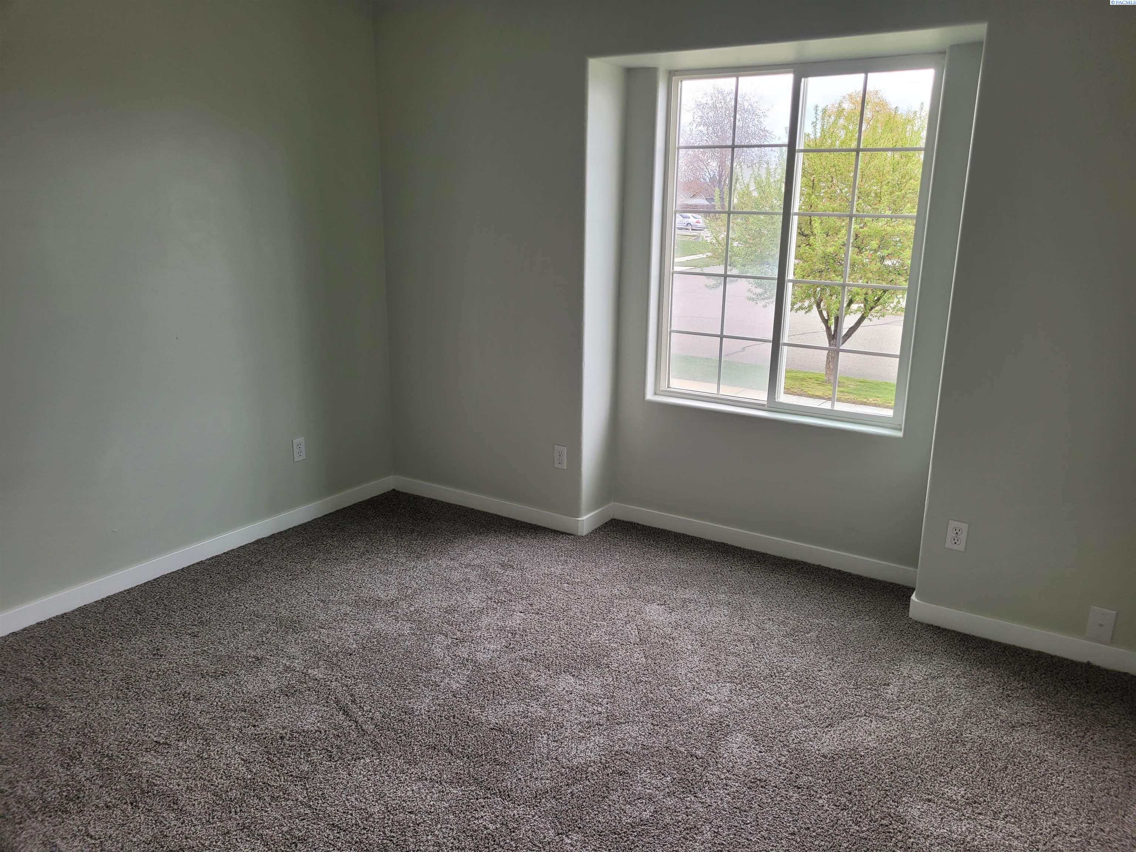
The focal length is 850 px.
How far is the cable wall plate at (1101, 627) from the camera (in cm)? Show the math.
Endpoints: (1103, 608), (1097, 642)
Physical span ≈ 12.4 cm
Span in pixels = √((1103 − 1097)² + (642 − 608)²) = 35 px
Distance = focal length × physical span / span in pixels = 850 × 12.4 / 35 = 301.1 cm
